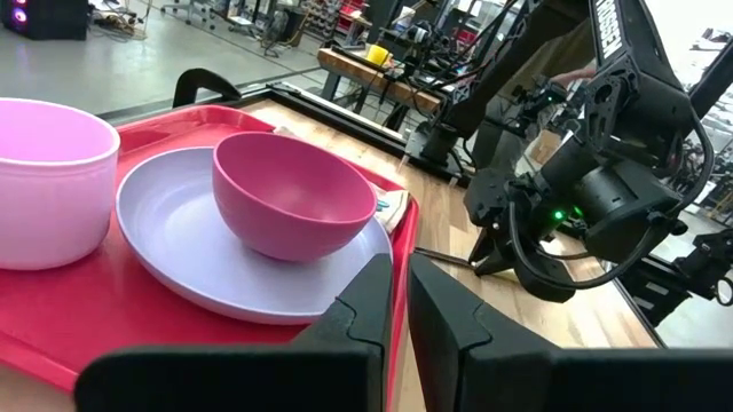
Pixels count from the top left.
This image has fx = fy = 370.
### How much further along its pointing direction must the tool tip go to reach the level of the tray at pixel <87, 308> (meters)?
About 0.111 meters.

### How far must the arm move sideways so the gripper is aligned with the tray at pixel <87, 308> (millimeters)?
Left 199 millimeters.

